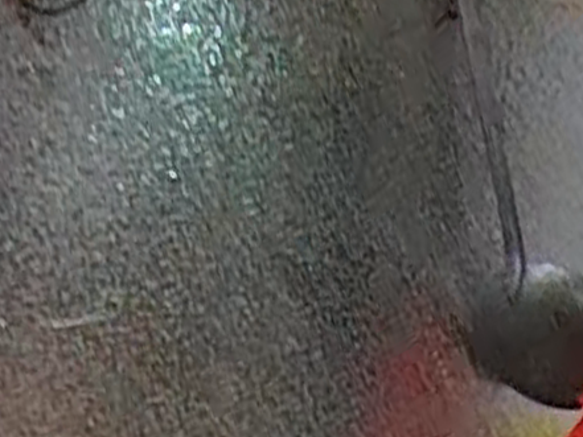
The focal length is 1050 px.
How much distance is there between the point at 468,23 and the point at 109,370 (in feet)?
1.122

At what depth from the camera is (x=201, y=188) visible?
0.702 m

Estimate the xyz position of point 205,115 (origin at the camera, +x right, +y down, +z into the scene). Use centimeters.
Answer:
(-5.6, -6.8, 68.9)

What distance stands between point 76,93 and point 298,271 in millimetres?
196

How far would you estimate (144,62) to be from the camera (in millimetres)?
725

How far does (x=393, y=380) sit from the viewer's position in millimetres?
753

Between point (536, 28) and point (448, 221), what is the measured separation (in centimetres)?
15.1

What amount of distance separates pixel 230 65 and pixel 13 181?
16.2 centimetres

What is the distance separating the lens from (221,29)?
0.686 m

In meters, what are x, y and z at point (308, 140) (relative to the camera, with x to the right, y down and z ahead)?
(0.012, -0.054, 0.721)

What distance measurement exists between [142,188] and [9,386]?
156mm

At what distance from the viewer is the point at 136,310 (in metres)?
0.706

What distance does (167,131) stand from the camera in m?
0.689

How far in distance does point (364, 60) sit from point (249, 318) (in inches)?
7.68

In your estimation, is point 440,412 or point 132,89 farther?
point 440,412

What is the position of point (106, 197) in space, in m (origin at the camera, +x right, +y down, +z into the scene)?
(-0.125, -0.014, 0.711)

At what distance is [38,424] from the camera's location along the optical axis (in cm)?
69.7

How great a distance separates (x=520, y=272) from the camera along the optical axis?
2.305 ft

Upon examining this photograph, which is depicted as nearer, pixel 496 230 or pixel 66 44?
pixel 66 44

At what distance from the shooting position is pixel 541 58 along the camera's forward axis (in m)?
0.756

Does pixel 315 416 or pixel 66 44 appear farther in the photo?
pixel 315 416
